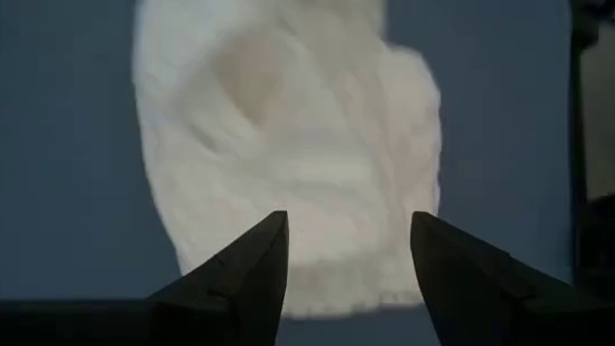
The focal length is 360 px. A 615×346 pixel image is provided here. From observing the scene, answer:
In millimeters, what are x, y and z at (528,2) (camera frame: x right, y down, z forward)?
(237, -182, 367)

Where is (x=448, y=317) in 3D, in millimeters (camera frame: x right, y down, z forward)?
(33, 34, 82)

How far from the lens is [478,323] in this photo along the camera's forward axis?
0.228ft

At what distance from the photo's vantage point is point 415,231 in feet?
0.336

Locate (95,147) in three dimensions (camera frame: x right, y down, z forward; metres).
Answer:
(-0.161, -0.020, 0.280)

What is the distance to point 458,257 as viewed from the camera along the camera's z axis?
0.076m

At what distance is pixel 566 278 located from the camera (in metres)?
0.308

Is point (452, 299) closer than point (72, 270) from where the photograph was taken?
Yes

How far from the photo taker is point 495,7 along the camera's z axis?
36.0cm

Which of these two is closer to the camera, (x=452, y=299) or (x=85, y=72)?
(x=452, y=299)

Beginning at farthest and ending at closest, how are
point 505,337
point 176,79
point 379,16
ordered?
point 379,16
point 176,79
point 505,337

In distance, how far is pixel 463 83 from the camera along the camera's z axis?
0.334 m

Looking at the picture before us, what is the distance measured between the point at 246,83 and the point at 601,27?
39.9 centimetres

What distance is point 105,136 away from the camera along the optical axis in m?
0.283

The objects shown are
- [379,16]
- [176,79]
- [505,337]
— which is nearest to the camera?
[505,337]

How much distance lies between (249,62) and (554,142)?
294 mm

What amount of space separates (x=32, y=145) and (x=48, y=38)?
8.9cm

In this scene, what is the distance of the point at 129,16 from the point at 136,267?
205 millimetres

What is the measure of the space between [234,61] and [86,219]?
158mm

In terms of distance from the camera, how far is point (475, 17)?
35.3 cm

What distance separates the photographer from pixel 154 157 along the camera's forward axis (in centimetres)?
24.8

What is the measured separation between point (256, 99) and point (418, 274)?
0.187 metres
